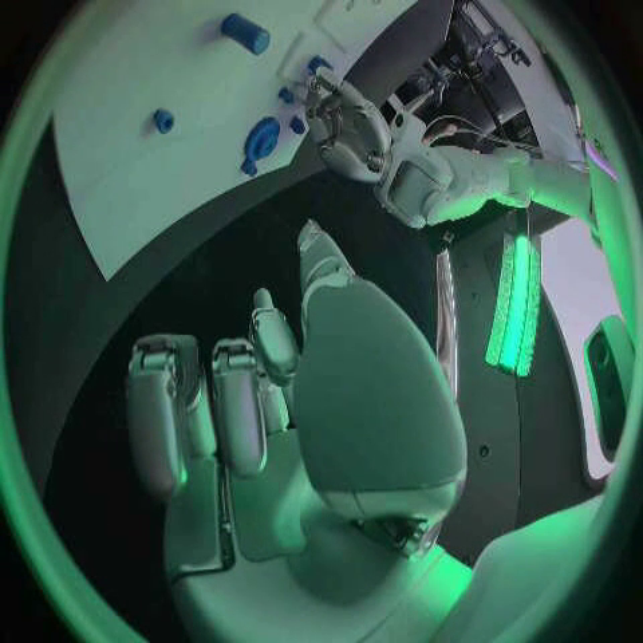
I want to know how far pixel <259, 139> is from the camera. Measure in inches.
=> Somewhere near 7.7 inches.
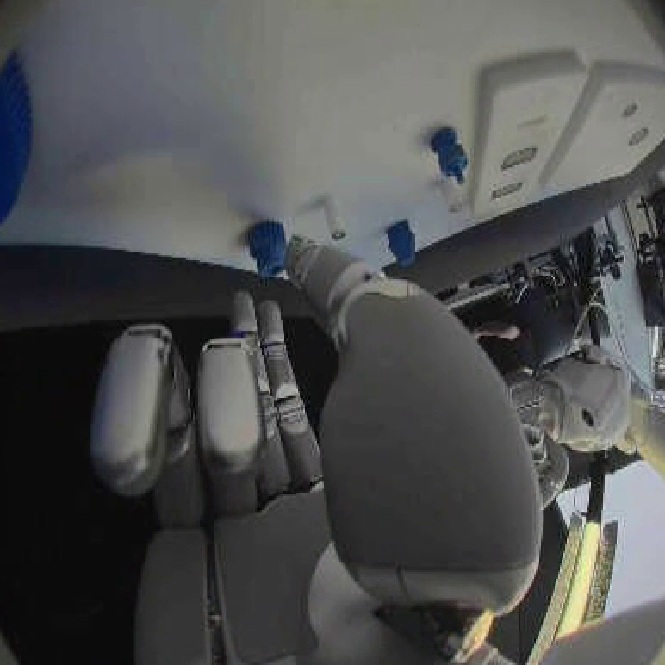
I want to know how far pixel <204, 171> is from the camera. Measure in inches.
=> Somewhere near 3.0 inches.
